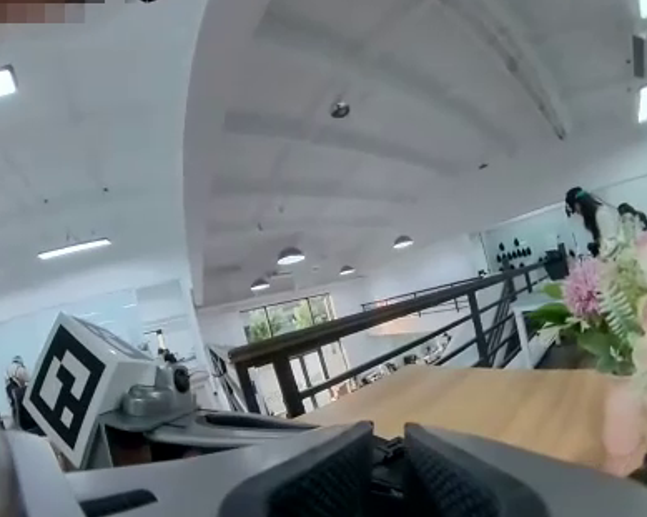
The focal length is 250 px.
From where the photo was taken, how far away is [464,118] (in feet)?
11.311

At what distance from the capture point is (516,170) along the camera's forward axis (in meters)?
4.418

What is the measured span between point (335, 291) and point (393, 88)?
193.58 inches

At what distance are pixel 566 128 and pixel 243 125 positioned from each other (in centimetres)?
552.0

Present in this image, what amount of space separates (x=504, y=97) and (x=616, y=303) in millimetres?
4411

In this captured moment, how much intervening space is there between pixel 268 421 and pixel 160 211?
421.8 centimetres

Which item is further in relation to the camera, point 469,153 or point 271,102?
point 469,153

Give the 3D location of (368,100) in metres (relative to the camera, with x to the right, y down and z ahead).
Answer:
(0.492, -2.077, 3.063)

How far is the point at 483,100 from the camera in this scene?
301.6cm

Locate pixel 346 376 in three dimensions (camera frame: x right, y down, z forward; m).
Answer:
(0.085, 0.503, 0.997)

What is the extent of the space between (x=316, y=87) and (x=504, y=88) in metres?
2.597

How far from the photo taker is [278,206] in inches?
199.06

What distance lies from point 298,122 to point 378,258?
391.5cm

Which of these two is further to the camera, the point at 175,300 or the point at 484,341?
the point at 175,300

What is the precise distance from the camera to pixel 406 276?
19.558 ft

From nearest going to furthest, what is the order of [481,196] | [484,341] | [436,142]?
[484,341], [436,142], [481,196]

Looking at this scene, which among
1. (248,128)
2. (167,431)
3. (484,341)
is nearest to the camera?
(167,431)

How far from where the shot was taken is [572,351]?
5.423ft

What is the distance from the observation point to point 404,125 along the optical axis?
3.587 metres

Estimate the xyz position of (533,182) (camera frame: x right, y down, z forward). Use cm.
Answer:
(425.3, -182.6, 410.8)

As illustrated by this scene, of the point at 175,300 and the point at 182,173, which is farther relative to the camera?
the point at 175,300

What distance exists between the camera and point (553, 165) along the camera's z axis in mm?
3736

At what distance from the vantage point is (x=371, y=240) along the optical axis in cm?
649.8
